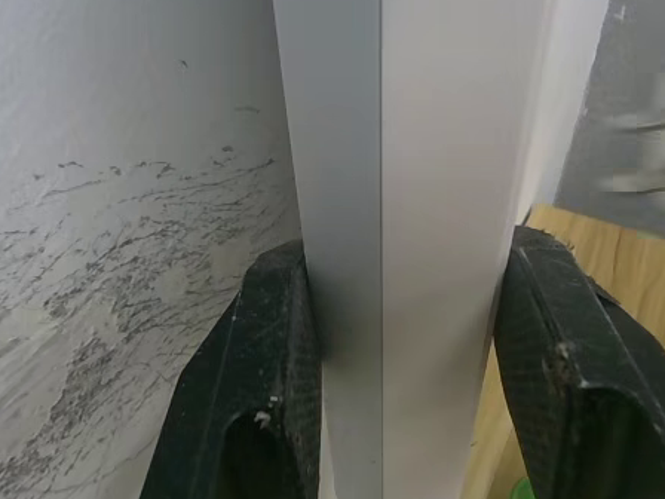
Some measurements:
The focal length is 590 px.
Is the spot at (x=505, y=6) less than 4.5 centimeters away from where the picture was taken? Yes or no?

no

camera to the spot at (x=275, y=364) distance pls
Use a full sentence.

The spot at (x=275, y=364) appears at a camera distance of 6.8 centimeters.

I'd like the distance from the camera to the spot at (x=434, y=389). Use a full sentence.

By my estimate, the spot at (x=434, y=389) is 9.3 centimeters from the camera.

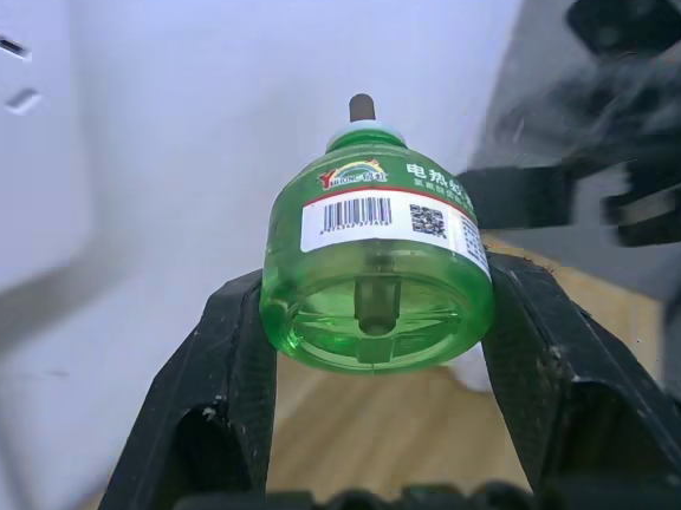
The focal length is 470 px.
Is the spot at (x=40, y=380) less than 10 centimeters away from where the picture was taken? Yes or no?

no

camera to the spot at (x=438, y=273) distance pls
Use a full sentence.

The spot at (x=438, y=273) appears at a camera distance of 7.6 centimeters.

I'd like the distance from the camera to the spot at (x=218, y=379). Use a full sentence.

By my estimate, the spot at (x=218, y=379) is 6.6 centimeters from the camera.

